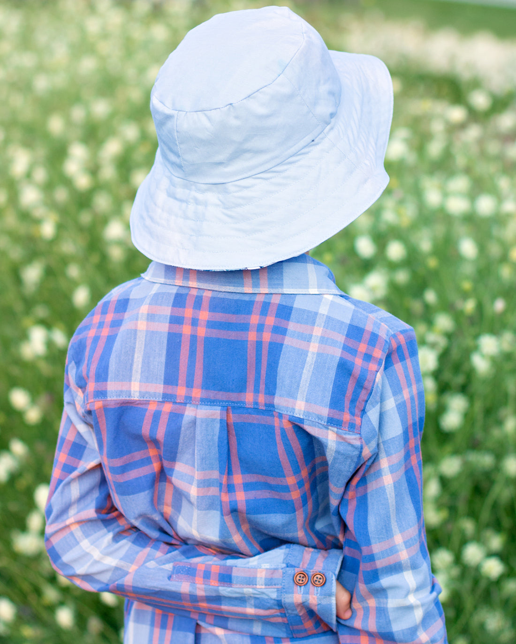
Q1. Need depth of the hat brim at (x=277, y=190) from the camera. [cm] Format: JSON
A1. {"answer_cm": 80.4}

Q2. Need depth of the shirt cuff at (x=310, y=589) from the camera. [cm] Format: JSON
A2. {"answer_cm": 85.6}

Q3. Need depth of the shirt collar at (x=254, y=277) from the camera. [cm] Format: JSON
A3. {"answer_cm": 82.2}

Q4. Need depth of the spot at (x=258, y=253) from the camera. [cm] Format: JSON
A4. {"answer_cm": 80.0}

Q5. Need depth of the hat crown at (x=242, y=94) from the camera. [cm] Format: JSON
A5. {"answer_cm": 77.0}

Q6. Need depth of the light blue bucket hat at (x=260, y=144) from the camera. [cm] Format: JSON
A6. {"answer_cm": 78.5}

